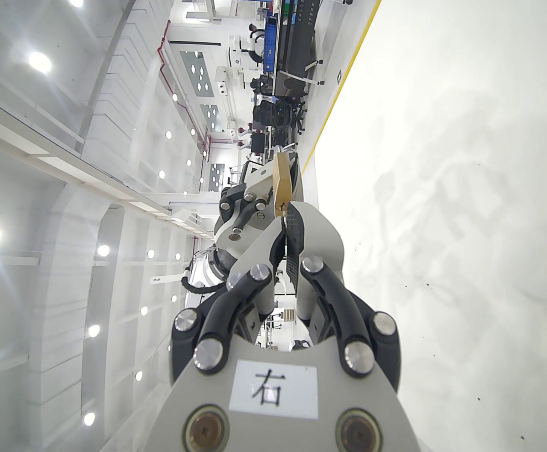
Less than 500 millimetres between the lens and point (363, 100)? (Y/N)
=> Y
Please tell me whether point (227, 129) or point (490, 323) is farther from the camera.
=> point (227, 129)
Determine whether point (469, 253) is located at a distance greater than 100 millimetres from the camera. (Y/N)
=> Y
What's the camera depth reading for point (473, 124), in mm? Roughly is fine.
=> approximately 167 millimetres
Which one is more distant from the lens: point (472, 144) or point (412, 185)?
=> point (412, 185)
